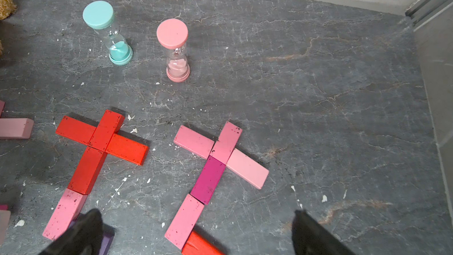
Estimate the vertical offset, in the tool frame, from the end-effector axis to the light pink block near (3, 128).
down by 0.074 m
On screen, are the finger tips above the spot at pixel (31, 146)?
no
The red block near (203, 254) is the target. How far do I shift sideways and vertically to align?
right by 0.003 m; down by 0.187 m
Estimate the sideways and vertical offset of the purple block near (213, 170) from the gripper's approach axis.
right by 0.018 m; down by 0.117 m
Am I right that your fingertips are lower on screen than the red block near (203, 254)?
no
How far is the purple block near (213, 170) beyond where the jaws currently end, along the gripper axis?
~0.158 m
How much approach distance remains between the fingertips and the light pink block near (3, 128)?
~0.195 m
